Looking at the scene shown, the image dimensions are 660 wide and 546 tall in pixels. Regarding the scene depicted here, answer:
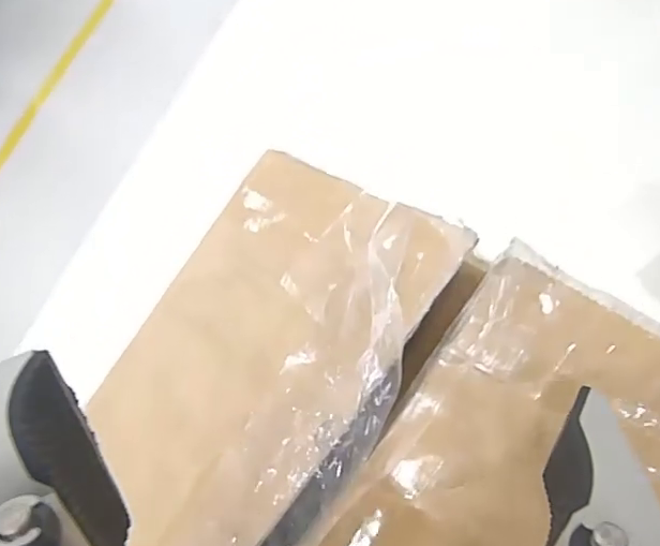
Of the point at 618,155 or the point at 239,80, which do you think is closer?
the point at 618,155

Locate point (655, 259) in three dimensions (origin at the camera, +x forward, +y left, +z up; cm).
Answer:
(31.0, -19.5, 0.9)

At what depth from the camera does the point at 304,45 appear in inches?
20.39

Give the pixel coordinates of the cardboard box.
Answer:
(256, 311)

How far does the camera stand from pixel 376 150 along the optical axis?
431 mm

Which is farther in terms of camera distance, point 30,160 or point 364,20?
point 30,160

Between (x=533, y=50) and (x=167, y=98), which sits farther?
(x=167, y=98)

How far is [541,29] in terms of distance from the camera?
1.360 feet

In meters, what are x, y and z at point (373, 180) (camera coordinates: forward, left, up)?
(0.420, -0.034, 0.071)

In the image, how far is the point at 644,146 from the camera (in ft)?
1.121

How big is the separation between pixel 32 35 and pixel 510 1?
96.43 inches

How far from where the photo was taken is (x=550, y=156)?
36.7cm

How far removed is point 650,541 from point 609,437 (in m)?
0.025

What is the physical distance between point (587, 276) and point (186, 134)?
1.295 ft

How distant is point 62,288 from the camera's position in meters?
0.521

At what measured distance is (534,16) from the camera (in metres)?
0.424

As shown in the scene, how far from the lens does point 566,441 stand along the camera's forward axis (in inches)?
4.29

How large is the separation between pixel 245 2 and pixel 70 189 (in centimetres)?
139.6
